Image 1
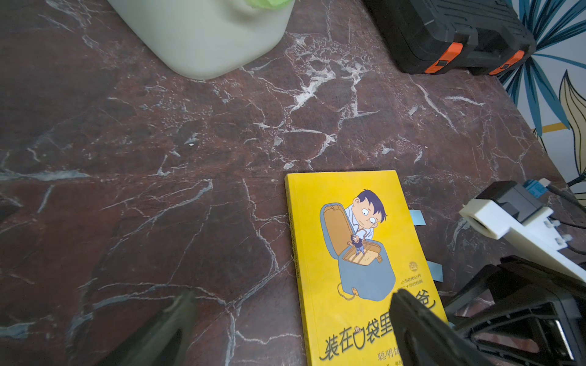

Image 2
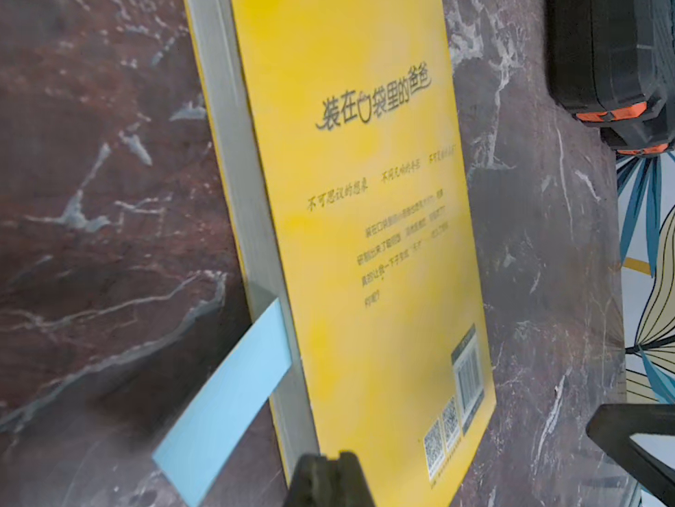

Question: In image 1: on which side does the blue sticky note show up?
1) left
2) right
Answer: 2)

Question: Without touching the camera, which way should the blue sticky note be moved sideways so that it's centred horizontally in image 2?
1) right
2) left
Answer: 1)

